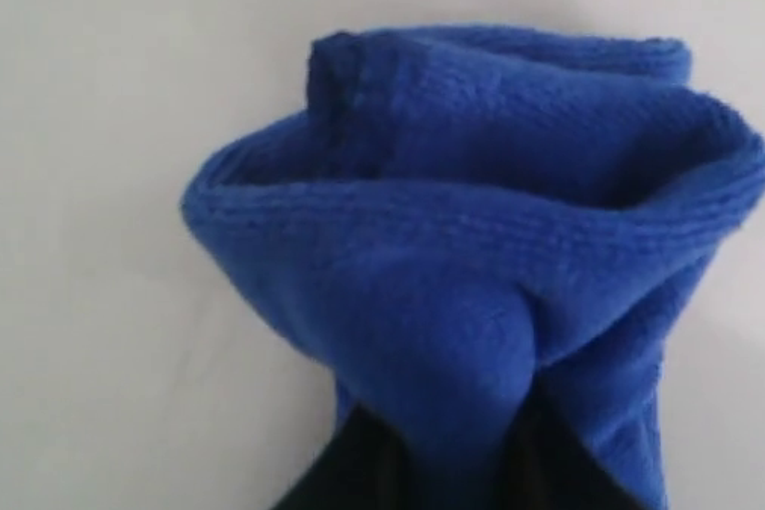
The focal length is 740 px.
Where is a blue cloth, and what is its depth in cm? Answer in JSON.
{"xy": [487, 218], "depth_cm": 7.9}
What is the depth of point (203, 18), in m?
0.122
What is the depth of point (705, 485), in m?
0.168
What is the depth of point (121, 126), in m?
0.125
